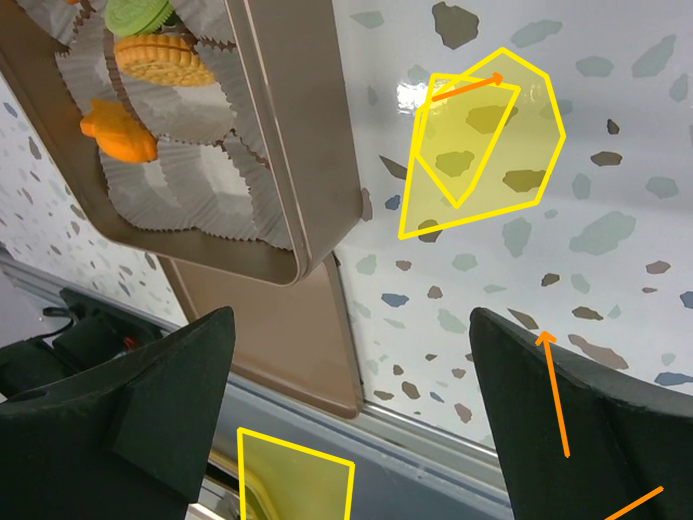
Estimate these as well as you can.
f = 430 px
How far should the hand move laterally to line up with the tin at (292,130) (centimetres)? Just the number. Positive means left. +2.4
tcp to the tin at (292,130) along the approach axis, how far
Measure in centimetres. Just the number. 7.0
